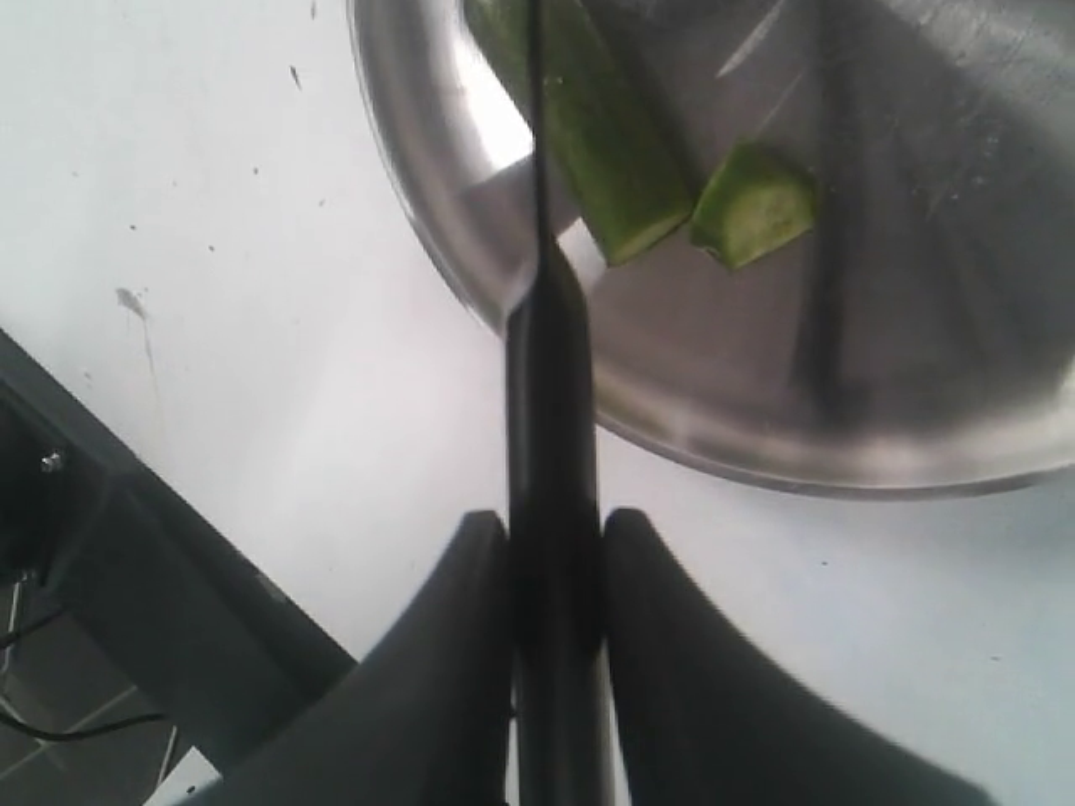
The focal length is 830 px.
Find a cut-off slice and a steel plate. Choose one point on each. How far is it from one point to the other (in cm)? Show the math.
Cut-off slice: at (756, 202), depth ≈ 19.5 cm
Steel plate: at (907, 336), depth ≈ 20.7 cm
Offset in the image plane ≈ 5.1 cm
Depth offset = 20.7 − 19.5 = 1.2 cm
Distance = √(offset in the image plane² + depth offset²) = √(5.1² + 1.2²) = 5.2 cm
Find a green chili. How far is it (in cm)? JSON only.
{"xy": [613, 151], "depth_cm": 20.5}
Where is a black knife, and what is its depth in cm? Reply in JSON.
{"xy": [551, 387], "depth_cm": 11.3}
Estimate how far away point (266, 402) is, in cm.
32.2
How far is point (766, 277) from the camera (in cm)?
21.9
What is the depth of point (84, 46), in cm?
32.1
